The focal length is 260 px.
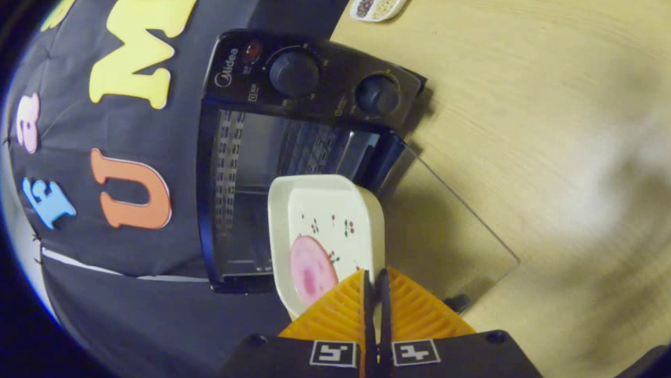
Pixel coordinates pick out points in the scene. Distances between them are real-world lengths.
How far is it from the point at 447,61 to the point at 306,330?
0.273 m

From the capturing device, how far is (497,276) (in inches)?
6.55

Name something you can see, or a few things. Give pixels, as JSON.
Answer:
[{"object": "open oven", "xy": [283, 136]}]

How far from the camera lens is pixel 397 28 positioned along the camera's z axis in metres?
0.270

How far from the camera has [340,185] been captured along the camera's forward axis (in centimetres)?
17.1

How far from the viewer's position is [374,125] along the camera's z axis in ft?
0.698

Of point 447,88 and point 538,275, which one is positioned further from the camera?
point 447,88

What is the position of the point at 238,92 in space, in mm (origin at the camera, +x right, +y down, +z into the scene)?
(-69, -73, 153)

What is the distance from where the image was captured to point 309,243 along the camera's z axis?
23.5cm

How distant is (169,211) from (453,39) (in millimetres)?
891

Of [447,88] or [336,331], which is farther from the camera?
[447,88]

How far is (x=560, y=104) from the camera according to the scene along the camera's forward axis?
11.7cm

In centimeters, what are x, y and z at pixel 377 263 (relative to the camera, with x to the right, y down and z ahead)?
(2.3, 4.9, 13.8)

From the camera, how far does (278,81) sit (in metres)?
0.151

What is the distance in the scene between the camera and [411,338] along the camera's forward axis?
7.6 centimetres

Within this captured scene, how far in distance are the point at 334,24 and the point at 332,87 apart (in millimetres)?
489

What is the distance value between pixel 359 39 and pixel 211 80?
318 mm
